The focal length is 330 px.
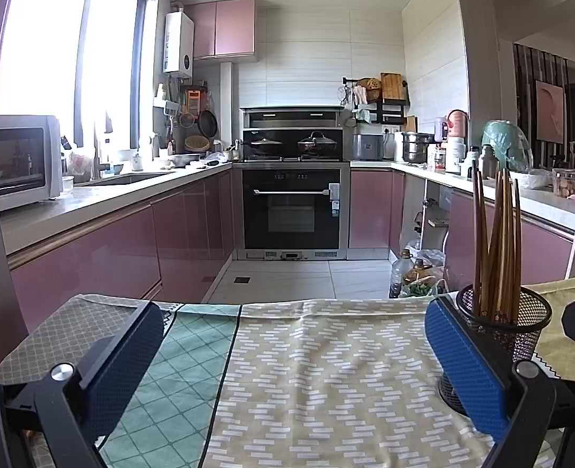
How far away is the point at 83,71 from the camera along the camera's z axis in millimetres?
1470

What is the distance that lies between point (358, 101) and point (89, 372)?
3041 mm

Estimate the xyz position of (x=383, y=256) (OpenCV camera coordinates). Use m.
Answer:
(0.796, 0.191, 2.630)

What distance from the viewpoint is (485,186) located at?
1.042 metres

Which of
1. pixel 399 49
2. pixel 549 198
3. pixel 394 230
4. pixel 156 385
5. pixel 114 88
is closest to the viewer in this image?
pixel 156 385

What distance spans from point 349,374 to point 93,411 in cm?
27.9

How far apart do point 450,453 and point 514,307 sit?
0.141 meters

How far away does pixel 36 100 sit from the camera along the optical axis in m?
1.133

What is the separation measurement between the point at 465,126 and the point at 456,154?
0.187 m

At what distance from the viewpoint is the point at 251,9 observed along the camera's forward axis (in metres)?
2.386

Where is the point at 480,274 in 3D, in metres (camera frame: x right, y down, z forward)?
(0.177, 0.041, 0.263)

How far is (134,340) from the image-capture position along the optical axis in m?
0.091

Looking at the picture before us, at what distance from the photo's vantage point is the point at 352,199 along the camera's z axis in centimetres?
250.3

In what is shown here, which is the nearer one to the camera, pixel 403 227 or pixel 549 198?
pixel 549 198

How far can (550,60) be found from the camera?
253.6 cm

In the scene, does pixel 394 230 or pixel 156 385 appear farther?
pixel 394 230

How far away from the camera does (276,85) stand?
2.811 meters

